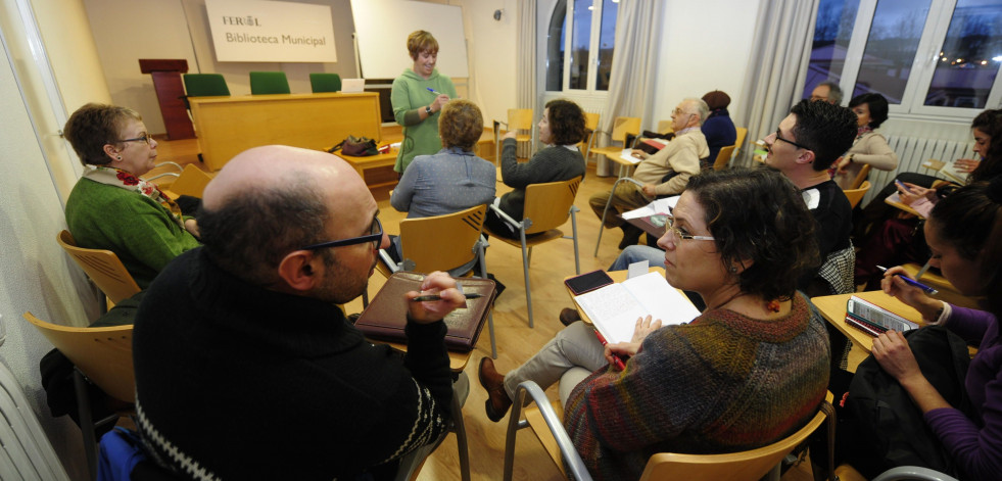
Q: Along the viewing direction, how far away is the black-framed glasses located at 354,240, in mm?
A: 702 mm
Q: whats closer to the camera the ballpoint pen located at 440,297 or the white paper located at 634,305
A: the ballpoint pen
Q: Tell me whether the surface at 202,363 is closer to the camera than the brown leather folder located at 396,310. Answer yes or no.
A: yes
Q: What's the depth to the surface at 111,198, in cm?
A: 128.1 cm
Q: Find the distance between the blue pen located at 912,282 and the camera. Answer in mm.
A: 1130 mm
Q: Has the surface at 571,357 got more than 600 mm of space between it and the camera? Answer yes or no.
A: yes
